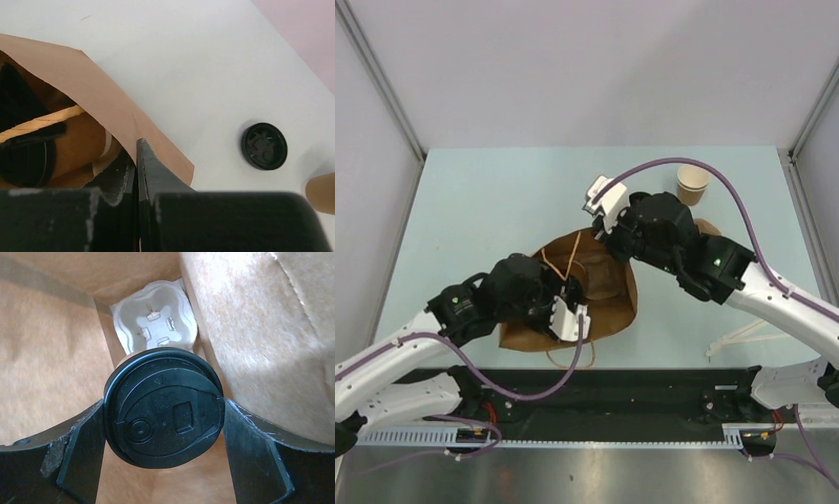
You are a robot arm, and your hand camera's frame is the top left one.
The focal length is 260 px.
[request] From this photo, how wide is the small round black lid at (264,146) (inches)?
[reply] Around 3.6 inches across.
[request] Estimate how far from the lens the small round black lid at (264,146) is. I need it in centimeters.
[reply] Its depth is about 50.9 centimeters.
